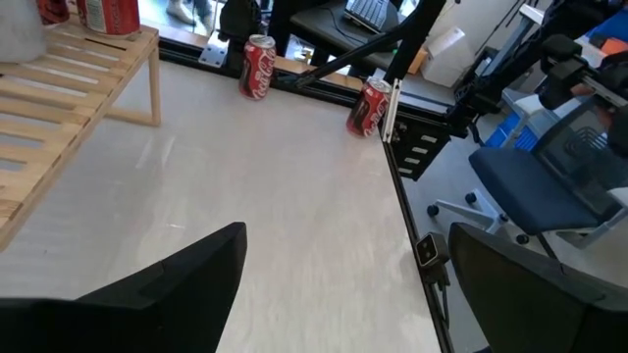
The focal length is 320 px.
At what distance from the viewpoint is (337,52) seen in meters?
0.960

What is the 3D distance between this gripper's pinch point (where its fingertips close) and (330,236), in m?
0.408

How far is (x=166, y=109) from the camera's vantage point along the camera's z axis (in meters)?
0.591

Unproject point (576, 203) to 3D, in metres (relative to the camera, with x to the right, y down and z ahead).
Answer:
(1.263, 0.117, 1.527)

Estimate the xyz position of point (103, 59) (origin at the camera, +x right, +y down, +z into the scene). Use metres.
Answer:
(-0.246, -0.139, 0.362)

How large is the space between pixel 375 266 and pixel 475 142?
265.6 cm

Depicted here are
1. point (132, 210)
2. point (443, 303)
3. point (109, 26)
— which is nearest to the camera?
point (109, 26)

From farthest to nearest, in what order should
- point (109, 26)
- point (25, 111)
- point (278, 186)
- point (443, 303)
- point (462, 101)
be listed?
point (462, 101), point (278, 186), point (443, 303), point (109, 26), point (25, 111)

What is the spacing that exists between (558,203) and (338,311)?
152.5 cm

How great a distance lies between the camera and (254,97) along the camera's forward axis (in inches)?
27.20

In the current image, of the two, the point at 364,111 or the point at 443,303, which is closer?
the point at 443,303

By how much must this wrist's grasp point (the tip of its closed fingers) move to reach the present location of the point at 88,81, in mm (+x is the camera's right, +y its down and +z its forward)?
(-252, -122, 223)

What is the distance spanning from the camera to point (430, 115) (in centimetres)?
87.7

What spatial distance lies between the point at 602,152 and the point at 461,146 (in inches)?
43.11

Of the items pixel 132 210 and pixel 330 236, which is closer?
pixel 132 210

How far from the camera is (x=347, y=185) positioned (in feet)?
1.992

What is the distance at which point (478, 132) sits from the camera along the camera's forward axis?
2.981 metres

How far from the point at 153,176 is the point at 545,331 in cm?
51.4

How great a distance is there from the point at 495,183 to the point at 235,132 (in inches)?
52.73

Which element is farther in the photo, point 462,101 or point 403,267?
point 462,101

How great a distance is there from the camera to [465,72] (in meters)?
3.444

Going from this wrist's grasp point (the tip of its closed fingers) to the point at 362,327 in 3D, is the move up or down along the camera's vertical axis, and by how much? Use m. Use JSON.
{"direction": "down", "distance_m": 0.180}

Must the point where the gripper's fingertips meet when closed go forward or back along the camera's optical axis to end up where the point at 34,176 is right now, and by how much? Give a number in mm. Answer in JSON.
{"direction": "forward", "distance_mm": 134}

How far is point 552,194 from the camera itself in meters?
1.516

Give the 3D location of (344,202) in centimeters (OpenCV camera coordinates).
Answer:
(5.1, 4.1, 57.3)

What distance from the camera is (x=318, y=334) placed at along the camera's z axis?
400mm

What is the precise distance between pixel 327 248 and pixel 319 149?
233mm
